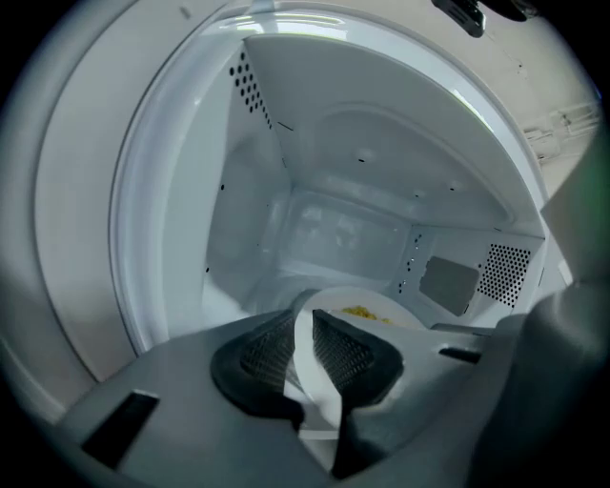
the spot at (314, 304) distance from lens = 12.4 cm.
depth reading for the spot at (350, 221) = 28.8 cm.
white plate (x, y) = (329, 304)
